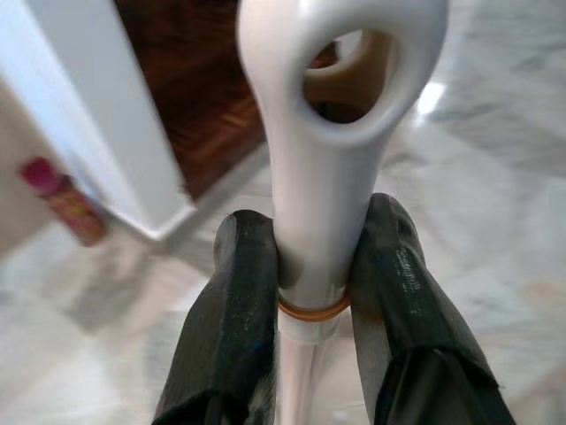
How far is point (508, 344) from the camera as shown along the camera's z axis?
873 mm

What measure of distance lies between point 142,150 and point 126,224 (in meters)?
0.341

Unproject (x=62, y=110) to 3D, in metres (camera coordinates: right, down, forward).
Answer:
(-0.506, -0.229, 0.807)

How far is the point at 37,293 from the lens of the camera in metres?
1.021

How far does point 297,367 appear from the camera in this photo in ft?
0.430

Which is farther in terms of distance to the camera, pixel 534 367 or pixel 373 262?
pixel 534 367

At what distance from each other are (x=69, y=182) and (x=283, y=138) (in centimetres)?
110.6

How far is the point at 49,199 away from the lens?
37.85 inches

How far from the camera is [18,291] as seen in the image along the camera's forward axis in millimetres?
1030

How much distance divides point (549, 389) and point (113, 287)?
44.75 inches

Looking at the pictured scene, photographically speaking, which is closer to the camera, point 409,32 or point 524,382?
point 409,32

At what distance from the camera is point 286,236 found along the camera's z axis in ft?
0.262

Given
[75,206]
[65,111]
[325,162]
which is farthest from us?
[75,206]

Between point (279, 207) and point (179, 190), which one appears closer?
point (279, 207)

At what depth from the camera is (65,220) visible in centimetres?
102.1

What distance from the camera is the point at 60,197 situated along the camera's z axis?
3.191 ft

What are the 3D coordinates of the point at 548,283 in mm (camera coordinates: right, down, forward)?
(699, 191, 954)

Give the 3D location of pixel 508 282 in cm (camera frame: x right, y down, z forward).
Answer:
(59.3, 18.7, 95.9)

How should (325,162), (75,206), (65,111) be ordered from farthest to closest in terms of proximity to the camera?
(75,206), (65,111), (325,162)

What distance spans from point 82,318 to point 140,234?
0.273m

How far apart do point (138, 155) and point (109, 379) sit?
1.793ft

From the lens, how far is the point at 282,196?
2.88 inches

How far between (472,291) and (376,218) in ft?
3.271
